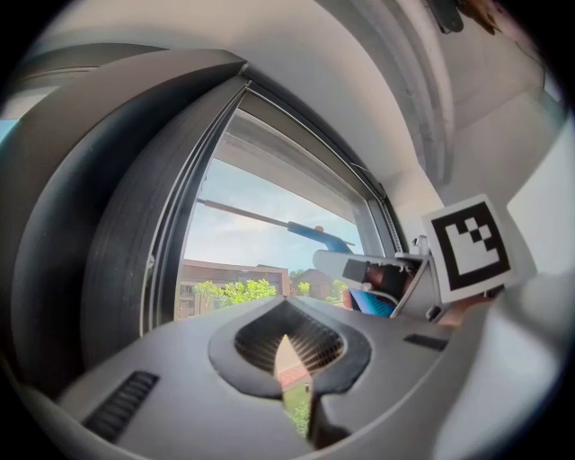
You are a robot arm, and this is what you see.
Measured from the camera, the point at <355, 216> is 70 centimetres away.
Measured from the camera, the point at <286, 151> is 43 centimetres away.
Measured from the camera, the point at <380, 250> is 61 centimetres away.
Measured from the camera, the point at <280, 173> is 44 centimetres away.
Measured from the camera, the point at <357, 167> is 45 centimetres away.
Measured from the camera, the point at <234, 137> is 33 centimetres away.
